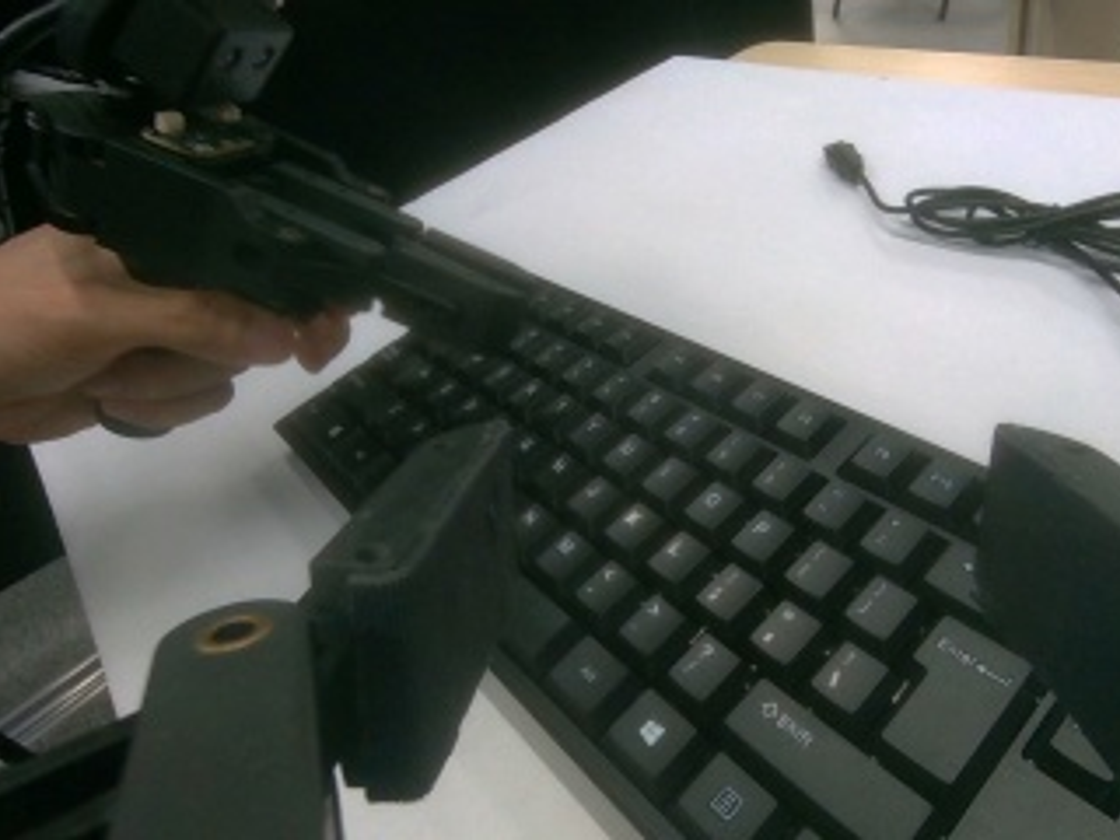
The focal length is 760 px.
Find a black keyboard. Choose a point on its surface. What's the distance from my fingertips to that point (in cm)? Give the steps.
Where the fingertips would meet: pixel (737, 464), depth ≈ 11.2 cm
Black keyboard: pixel (754, 656), depth ≈ 18.5 cm
Ahead = object depth − fingertip depth = 18.5 − 11.2 = 7.3 cm
Right of the fingertips ≈ 1.0 cm
Down from the fingertips ≈ 5.1 cm
Total distance = √(ahead² + right² + down²) = √(7.3² + 1.0² + 5.1²) = 9.0 cm
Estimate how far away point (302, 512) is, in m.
0.29
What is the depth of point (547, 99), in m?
0.73
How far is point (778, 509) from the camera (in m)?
0.21
